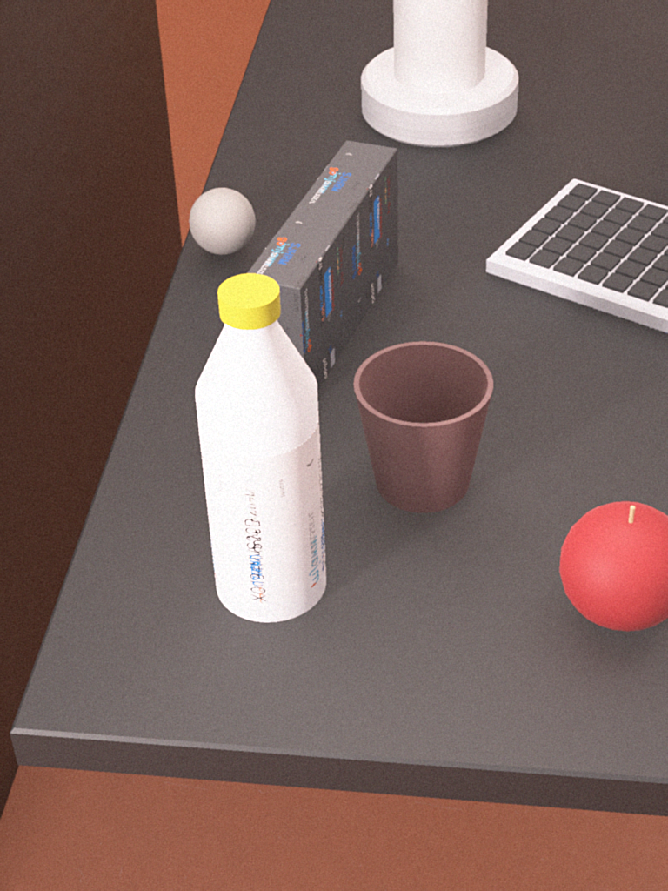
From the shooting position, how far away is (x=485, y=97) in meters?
1.272

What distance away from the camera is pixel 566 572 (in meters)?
0.854

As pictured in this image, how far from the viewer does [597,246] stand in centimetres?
113.4

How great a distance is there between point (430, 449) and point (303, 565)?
0.103 metres

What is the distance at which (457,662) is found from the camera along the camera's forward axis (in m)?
0.858

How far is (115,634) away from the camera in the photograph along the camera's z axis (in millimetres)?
882

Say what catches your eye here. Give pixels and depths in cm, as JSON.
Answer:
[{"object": "box", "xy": [336, 252], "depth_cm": 101.9}, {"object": "cup", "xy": [423, 395], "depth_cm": 96.9}]

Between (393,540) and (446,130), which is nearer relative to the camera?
(393,540)

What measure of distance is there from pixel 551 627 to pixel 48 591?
1.146 m

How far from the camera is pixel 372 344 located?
42.59 inches

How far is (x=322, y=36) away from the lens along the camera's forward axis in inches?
56.88

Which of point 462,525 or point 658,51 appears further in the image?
point 658,51

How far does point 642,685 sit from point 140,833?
1041 mm

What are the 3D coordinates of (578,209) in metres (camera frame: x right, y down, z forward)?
(0.180, -0.174, 1.178)

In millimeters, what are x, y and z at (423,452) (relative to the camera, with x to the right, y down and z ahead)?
(51, 4, 909)

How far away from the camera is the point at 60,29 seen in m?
1.847

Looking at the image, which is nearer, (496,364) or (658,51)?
(496,364)

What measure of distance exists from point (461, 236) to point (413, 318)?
110 millimetres
